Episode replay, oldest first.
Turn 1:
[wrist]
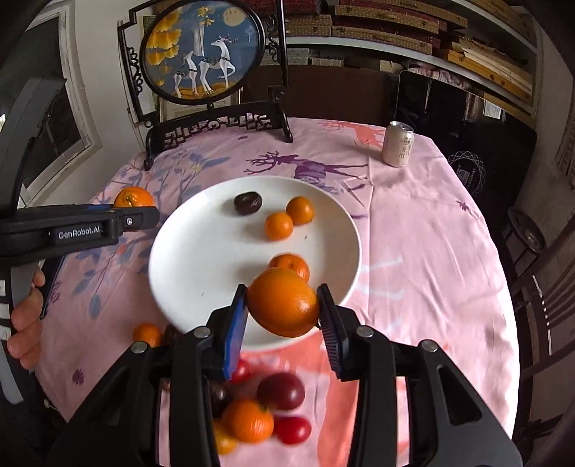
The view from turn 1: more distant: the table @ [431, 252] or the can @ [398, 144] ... The can
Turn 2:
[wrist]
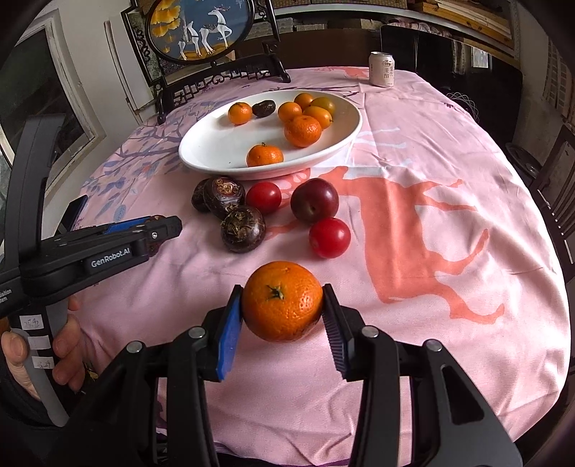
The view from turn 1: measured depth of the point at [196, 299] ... 22.9 centimeters
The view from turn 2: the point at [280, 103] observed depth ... 34.6 centimeters
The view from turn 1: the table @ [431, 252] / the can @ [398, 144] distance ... 24.1 centimeters
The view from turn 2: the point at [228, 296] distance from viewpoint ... 16.3 centimeters
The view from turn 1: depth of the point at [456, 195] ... 33.4 centimeters
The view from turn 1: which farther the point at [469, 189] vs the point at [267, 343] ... The point at [469, 189]
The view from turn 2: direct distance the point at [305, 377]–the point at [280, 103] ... 39.6 centimeters
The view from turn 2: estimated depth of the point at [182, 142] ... 27.2 centimeters
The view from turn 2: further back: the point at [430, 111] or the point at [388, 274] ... The point at [430, 111]
